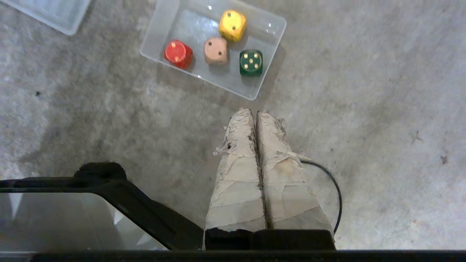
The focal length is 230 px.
### For a 50mm opening, is the red die at pixel (178, 53) narrow enough?
No

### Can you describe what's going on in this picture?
A gripper with two fingers wrapped in worn, pale tape points toward a clear plastic container on a grey, speckled surface. The container holds a few colourful dice, and part of another translucent container shows at the top left. A black-framed object fills the lower left corner.

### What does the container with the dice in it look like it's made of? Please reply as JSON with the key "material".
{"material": "plastic"}

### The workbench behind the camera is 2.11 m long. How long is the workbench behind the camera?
The workbench behind the camera is 2.11 m long.

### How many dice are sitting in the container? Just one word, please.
Four

